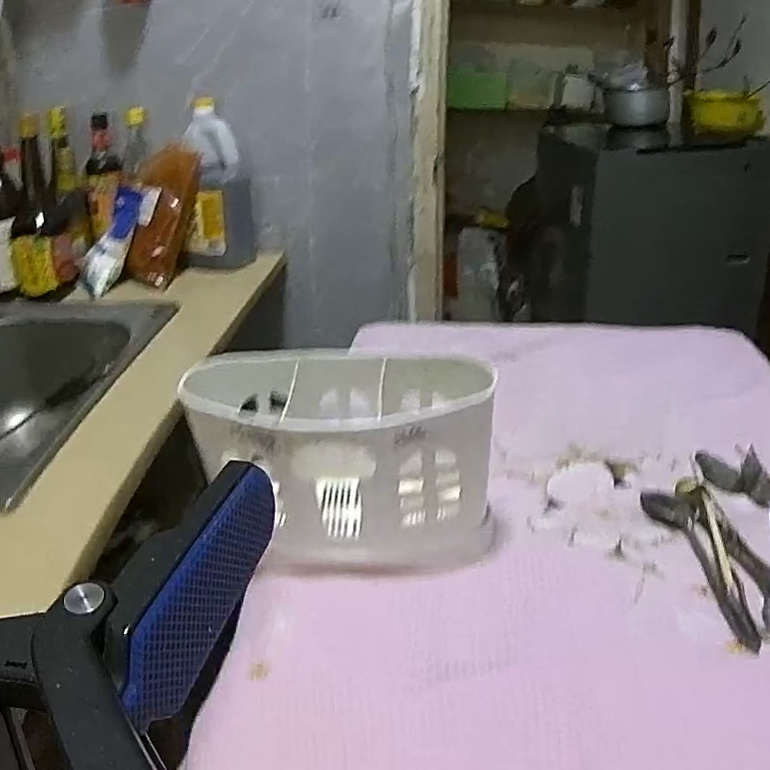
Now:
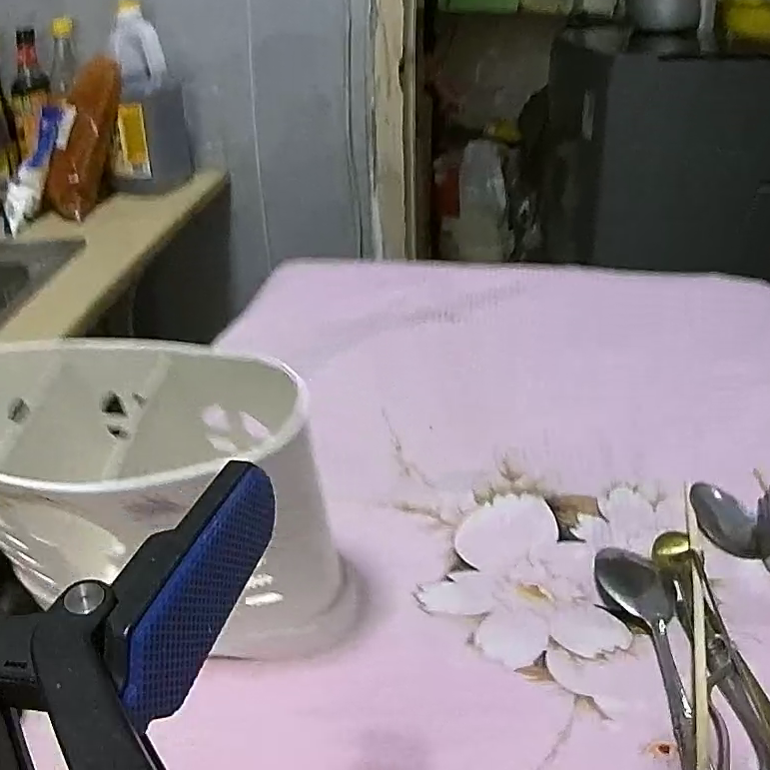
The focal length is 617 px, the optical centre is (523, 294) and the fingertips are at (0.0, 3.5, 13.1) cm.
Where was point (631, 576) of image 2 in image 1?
[665, 502]
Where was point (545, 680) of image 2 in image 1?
[621, 559]
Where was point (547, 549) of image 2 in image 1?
[608, 491]
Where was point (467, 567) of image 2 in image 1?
[559, 504]
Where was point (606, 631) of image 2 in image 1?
[655, 530]
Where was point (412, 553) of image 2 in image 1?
[521, 499]
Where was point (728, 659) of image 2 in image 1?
[734, 541]
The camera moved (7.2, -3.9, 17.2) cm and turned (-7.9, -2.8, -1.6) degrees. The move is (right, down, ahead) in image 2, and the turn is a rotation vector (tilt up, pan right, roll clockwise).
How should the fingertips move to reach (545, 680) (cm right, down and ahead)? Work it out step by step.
In image 1: (621, 559)
Lens distortion: too large to triangulate
Depth by eye ~ 22.2 cm
Right of the camera ~ 0.9 cm
Down from the camera ~ 16.2 cm
Offset = (right, down, depth) - fingertips = (0.9, 16.2, 22.2) - (0.0, 3.5, 13.1) = (0.9, 12.7, 9.1) cm
Is that point where the fingertips would close? no
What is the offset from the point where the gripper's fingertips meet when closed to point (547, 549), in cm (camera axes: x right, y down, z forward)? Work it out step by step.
In image 1: (608, 491)
Lens distortion: large, but it mostly cancels out here
Corrected for the turn = (608, 491) rotated by (7.9, 2.8, 1.6) degrees = (631, 404)
Parallax in y = 404 - 549 = -145 px
Pixels from centre = 404 - 294 = 110 px
Depth = (focal length * move down - pixels from centre * move ahead) / parallax = (617 * (-3.9) - 110 * 17.2) / (-145) = (-2406.3 - 1892) / (-145) = -4298.3 / (-145) = 29.6 cm
Right of the camera ~ 1.2 cm
Down from the camera ~ 13.1 cm
Offset = (right, down, depth) - fingertips = (1.2, 13.1, 29.6) - (0.0, 3.5, 13.1) = (1.2, 9.6, 16.5) cm
Is that point where the fingertips would close? no
